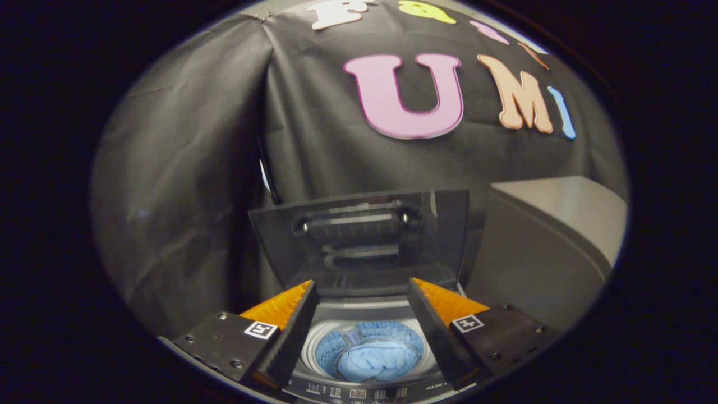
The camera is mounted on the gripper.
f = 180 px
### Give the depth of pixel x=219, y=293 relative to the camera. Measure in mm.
253

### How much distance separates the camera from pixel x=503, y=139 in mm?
354

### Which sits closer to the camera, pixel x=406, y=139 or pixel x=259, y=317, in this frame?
pixel x=259, y=317

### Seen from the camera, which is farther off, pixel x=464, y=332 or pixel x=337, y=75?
pixel x=337, y=75

